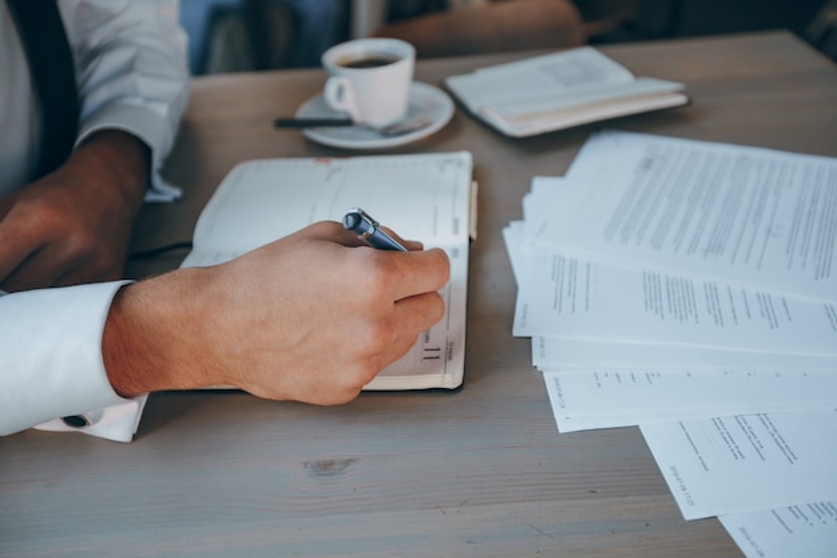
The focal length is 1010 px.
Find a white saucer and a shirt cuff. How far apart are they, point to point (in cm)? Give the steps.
White saucer: at (371, 137), depth ≈ 87.0 cm
Shirt cuff: at (142, 131), depth ≈ 82.8 cm
Difference in the image plane ≈ 18.5 cm
Depth difference = 87.0 - 82.8 = 4.2 cm
Total distance = √(difference in the image plane² + depth difference²) = √(18.5² + 4.2²) = 19.0 cm
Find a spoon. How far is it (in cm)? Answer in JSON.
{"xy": [348, 122], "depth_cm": 88.3}
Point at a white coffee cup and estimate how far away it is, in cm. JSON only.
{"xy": [369, 79], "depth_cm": 84.0}
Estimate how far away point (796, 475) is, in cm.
56.8
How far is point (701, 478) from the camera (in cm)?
57.2
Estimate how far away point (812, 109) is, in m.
0.866
